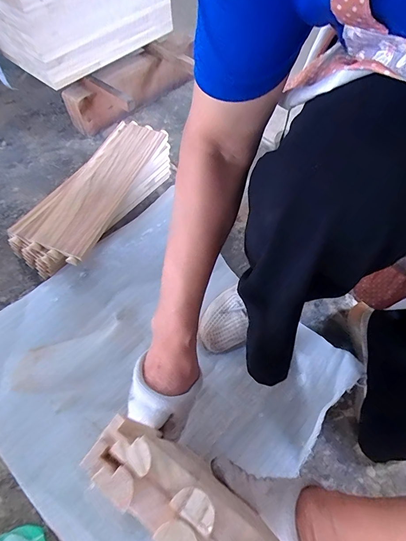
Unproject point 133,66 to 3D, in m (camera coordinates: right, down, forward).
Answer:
(-0.188, -0.552, 0.874)

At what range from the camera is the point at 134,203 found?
2.469 ft

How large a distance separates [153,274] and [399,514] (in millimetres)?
510

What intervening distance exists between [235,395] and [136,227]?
1.274 ft

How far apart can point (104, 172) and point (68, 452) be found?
0.530 meters

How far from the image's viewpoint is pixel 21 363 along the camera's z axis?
561 millimetres

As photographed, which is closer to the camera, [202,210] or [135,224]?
[202,210]

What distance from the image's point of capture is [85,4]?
729 mm

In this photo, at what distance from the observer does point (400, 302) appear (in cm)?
37.6

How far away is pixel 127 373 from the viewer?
1.836 feet

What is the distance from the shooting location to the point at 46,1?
0.685 metres

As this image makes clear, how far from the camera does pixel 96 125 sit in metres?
0.863

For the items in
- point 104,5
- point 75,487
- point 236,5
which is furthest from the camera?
point 104,5

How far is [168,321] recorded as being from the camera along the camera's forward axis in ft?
1.120

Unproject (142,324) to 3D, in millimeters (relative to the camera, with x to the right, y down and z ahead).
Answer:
(-115, 102, 605)

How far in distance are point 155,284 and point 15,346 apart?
270 mm

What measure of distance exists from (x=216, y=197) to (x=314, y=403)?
1.281 feet

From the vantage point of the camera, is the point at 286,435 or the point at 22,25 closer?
the point at 286,435

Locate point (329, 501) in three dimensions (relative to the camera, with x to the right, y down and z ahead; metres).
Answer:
(0.107, 0.196, 0.267)

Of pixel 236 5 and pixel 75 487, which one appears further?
pixel 75 487

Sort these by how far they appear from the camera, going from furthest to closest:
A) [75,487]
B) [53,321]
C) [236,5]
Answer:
[53,321] > [75,487] > [236,5]

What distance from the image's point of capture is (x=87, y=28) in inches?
29.82

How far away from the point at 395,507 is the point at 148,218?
1.971 feet
